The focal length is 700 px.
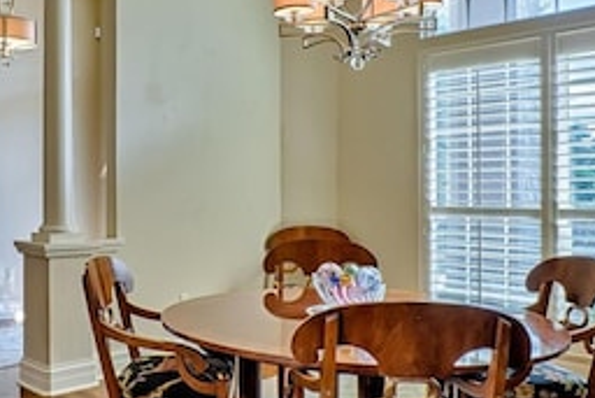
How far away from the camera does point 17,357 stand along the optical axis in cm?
464

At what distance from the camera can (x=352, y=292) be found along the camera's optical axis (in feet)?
9.30

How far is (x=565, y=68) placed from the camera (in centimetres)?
452

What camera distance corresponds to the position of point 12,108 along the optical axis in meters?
6.02

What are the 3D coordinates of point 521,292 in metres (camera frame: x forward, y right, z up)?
(4.78, 1.35, -0.58)

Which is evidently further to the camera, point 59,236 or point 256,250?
point 256,250

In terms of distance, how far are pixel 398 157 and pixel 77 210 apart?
319 cm

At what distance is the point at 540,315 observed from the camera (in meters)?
3.20

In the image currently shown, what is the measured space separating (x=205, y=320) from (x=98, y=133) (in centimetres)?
450

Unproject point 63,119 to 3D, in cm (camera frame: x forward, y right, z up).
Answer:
(406, -142, 48)

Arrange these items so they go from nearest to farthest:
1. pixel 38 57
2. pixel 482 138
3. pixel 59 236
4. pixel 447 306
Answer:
pixel 447 306, pixel 59 236, pixel 482 138, pixel 38 57

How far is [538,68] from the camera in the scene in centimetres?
463

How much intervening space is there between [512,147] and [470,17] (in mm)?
940

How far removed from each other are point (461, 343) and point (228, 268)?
3331mm

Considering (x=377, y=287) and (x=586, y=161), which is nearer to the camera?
(x=377, y=287)

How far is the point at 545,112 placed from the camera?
15.1ft

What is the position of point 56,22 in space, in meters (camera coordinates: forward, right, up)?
(4.04, -1.46, 1.07)

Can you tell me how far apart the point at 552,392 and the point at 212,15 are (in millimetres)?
3359

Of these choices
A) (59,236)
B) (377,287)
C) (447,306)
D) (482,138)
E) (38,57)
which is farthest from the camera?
(38,57)

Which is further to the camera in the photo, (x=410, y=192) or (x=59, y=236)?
(x=410, y=192)

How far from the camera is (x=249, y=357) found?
2.23 m

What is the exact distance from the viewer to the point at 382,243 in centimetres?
531

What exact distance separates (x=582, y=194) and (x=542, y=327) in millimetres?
1877
